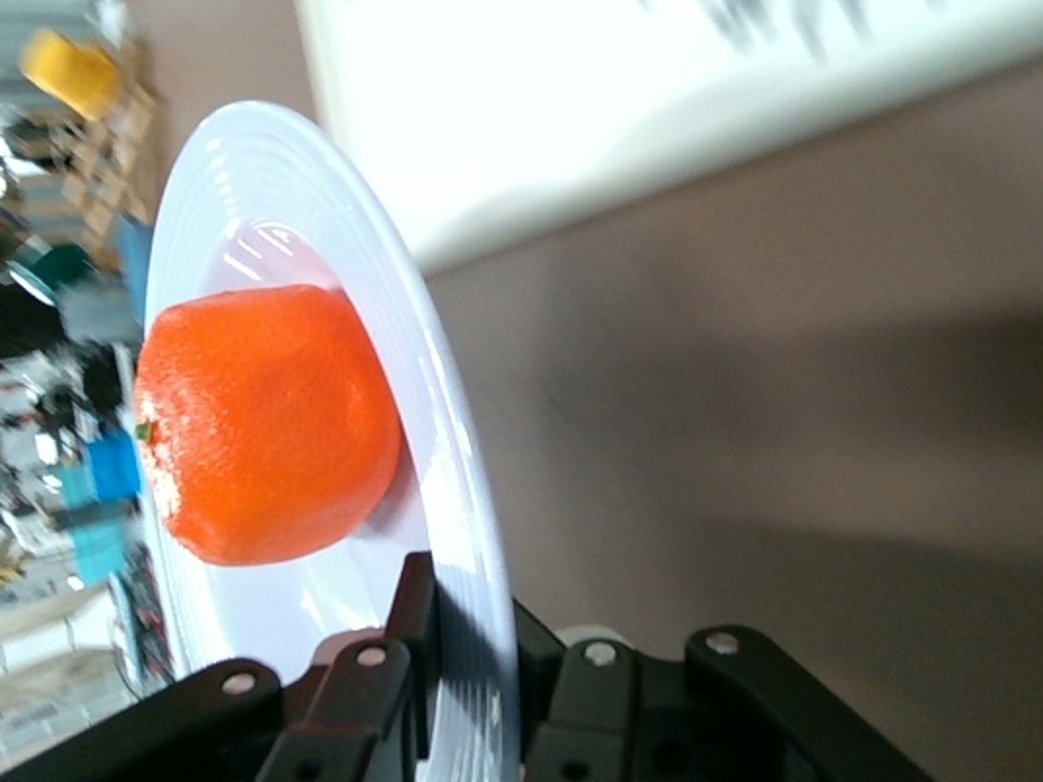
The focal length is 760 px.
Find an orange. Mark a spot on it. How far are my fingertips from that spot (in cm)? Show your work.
Where the fingertips would meet: pixel (457, 592), depth ≈ 16.4 cm
Orange: pixel (271, 432), depth ≈ 17.2 cm
Forward = object depth − fingertip depth = 17.2 − 16.4 = 0.8 cm
Right of the fingertips ≈ -4.3 cm
Down from the fingertips ≈ -3.3 cm
Straight-line distance = √(forward² + right² + down²) = √(0.8² + (-4.3)² + (-3.3)²) = 5.5 cm
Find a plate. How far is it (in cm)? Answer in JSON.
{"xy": [265, 207], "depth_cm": 18.8}
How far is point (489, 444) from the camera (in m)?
0.357
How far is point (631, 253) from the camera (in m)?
0.255
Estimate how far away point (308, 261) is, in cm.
19.2
